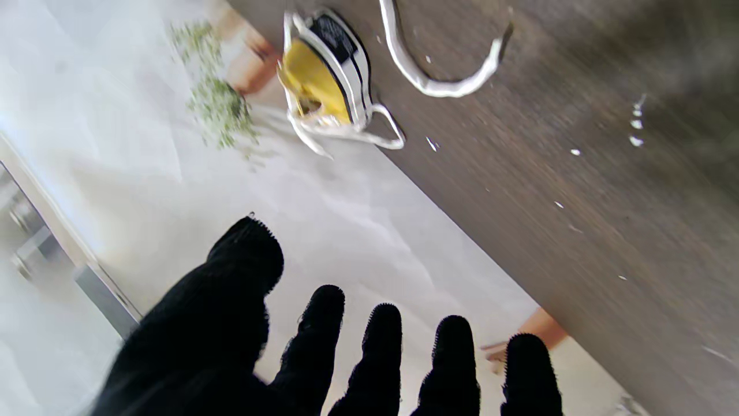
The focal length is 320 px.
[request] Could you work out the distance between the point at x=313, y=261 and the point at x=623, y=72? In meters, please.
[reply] 0.479 metres
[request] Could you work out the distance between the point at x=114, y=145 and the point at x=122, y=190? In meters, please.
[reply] 0.087 metres
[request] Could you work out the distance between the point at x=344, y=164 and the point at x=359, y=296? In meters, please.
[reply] 0.223 metres
